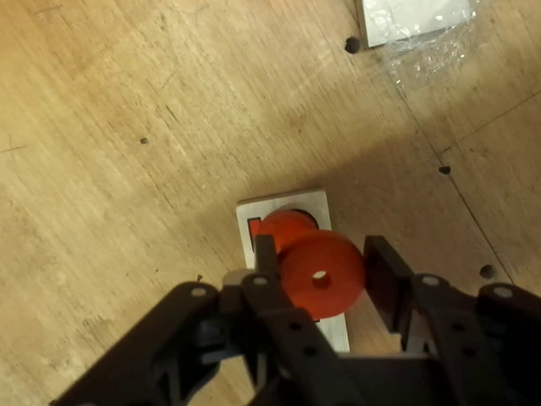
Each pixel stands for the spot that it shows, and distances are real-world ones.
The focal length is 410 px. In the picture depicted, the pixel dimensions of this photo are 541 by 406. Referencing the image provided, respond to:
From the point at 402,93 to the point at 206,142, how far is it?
11.6 cm

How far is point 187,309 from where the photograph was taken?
0.108 metres

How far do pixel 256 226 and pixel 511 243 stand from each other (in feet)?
0.505

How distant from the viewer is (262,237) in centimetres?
16.2

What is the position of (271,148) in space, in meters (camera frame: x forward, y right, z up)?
(0.247, 0.001, 0.032)

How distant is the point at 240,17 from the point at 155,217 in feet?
0.422

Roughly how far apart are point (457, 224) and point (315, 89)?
0.385 feet

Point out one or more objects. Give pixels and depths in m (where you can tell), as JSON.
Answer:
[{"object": "wooden board", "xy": [337, 334], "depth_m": 0.261}, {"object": "clear plastic wrap", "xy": [428, 59]}]

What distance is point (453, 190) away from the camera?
0.251 m

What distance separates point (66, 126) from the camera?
24.5cm

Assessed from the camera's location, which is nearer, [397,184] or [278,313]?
[278,313]

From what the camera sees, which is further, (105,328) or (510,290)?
(105,328)

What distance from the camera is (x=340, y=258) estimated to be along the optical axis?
0.542 feet

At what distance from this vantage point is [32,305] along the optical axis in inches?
10.55

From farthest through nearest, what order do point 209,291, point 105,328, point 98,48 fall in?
point 105,328 → point 98,48 → point 209,291

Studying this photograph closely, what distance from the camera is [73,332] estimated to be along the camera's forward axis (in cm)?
27.2

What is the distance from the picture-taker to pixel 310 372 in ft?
0.266

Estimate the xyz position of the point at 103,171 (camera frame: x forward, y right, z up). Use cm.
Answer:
(25.0, -10.3, 1.9)
